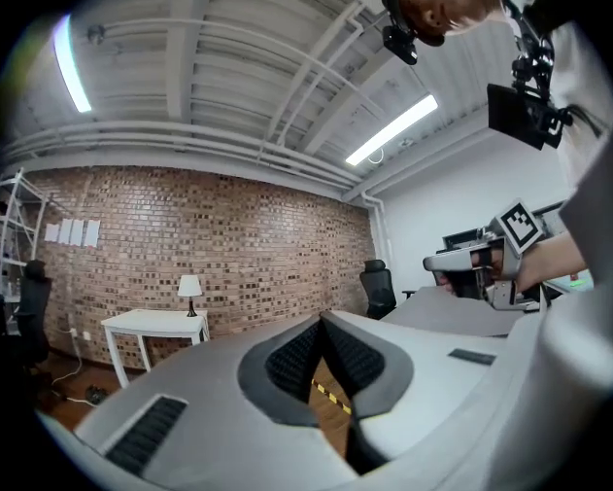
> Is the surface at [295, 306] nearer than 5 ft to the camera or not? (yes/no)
no
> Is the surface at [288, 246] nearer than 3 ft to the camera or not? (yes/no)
no
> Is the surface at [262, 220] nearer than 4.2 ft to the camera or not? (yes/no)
no
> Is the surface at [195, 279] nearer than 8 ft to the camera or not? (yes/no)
yes
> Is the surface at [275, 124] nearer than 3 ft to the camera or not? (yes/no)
no
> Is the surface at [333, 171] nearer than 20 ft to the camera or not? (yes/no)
yes
